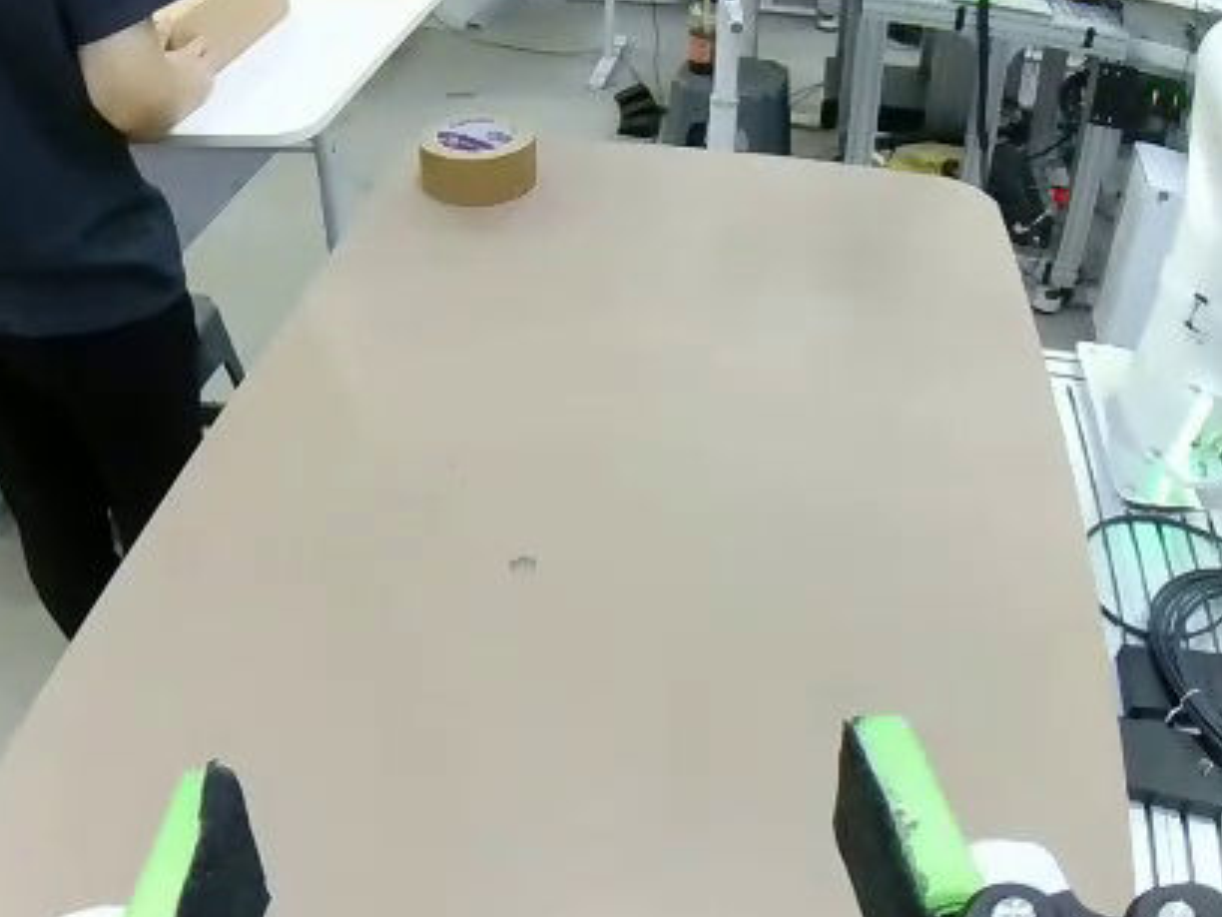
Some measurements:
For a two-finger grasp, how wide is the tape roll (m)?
About 0.107 m.

